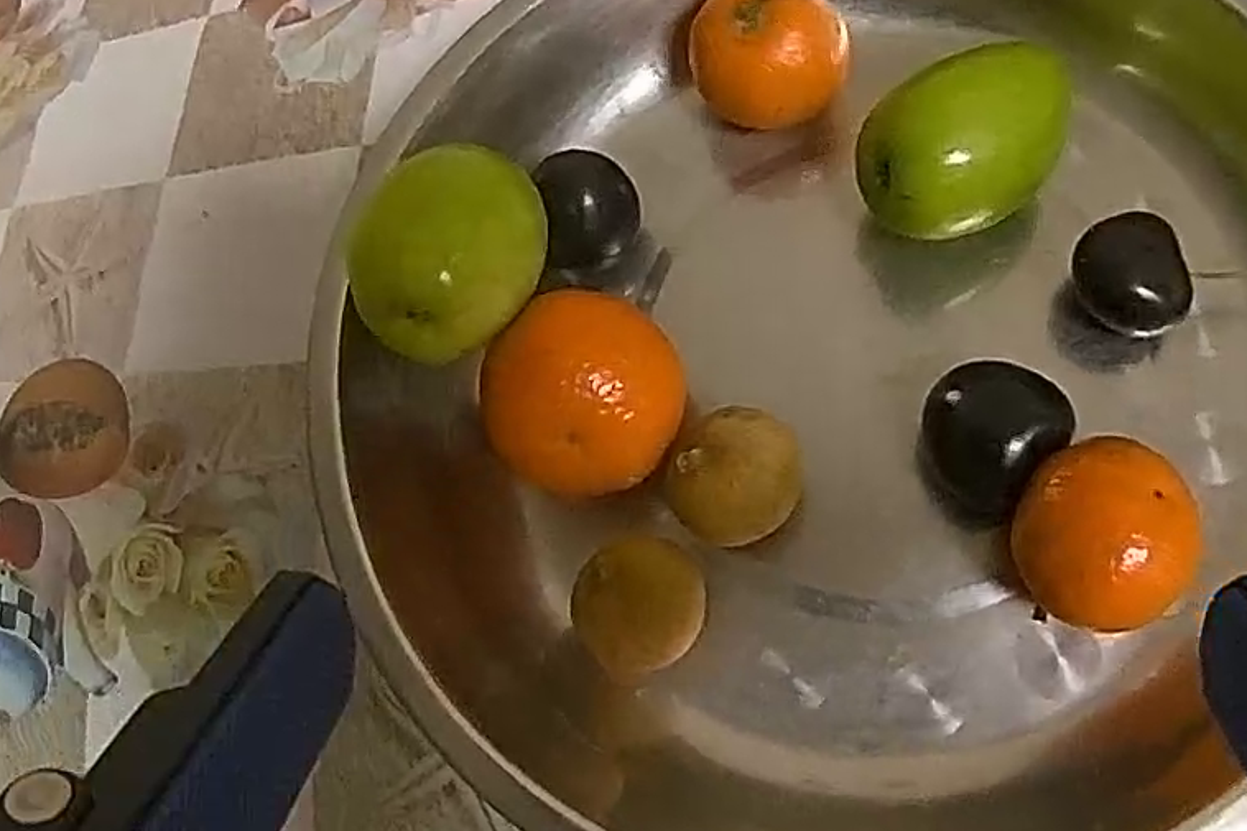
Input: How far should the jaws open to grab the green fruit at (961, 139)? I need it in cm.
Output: 3.7 cm
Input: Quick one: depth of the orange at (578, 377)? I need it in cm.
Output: 18.4 cm
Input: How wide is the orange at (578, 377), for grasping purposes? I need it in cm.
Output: 3.9 cm
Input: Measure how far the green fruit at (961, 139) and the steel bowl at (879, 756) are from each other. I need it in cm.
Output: 12.5 cm
